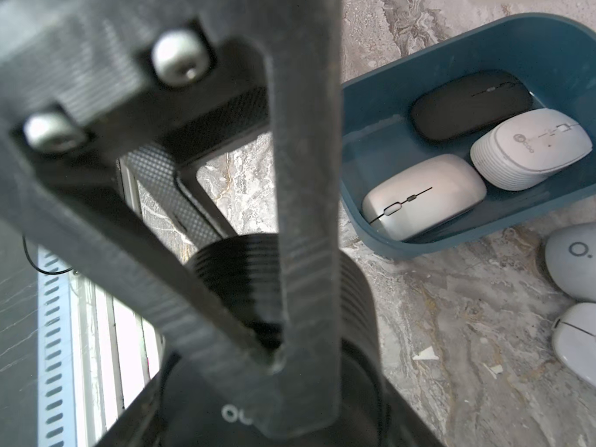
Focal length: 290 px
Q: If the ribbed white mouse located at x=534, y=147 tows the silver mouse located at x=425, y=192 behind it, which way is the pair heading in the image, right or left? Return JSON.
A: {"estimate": "right"}
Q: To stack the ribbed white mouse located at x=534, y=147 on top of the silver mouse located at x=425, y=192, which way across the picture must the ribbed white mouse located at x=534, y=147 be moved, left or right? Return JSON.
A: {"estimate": "left"}
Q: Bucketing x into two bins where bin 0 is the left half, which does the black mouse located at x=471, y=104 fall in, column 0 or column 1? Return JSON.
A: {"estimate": "column 1"}
